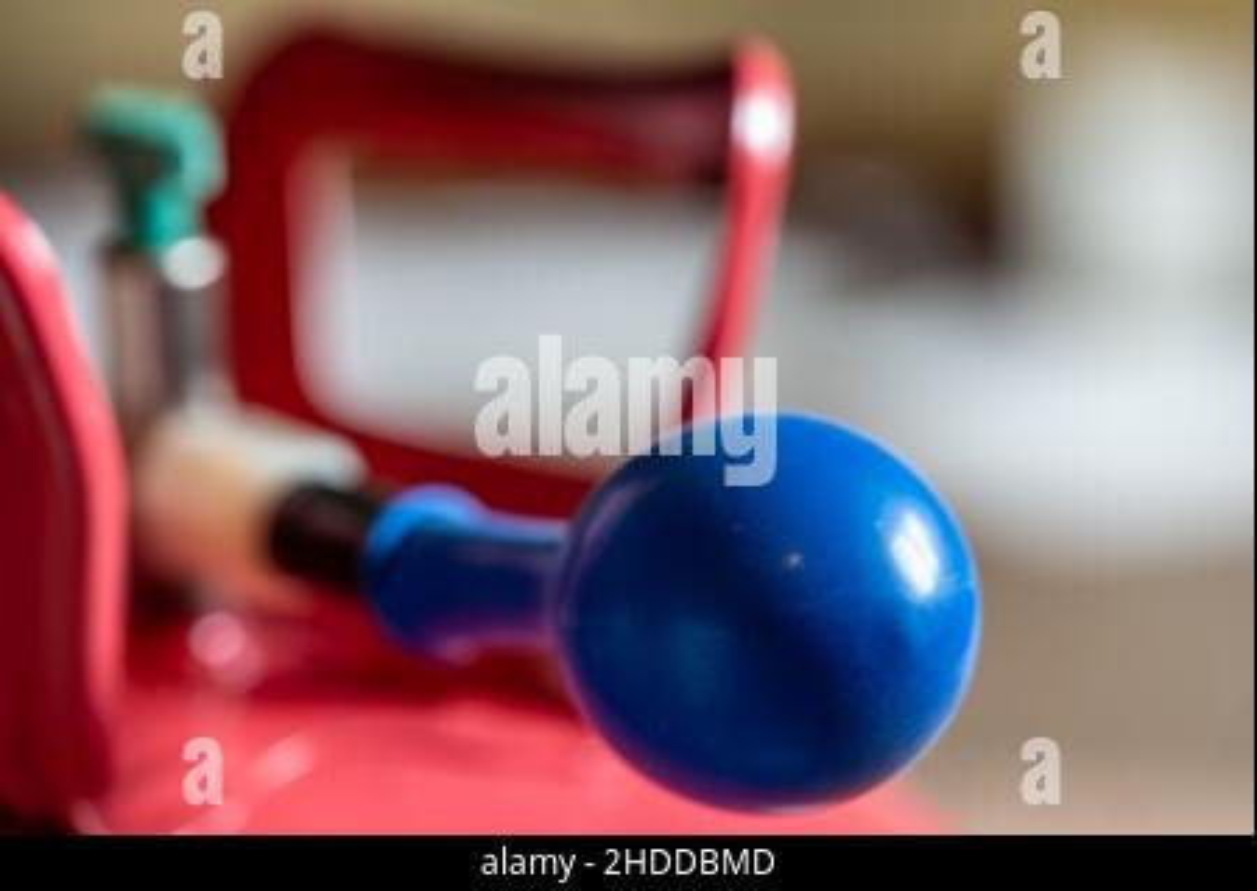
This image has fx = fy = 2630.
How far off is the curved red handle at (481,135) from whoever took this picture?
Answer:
54 cm.
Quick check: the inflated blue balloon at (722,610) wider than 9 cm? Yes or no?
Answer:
No.
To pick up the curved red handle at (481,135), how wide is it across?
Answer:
12 cm.
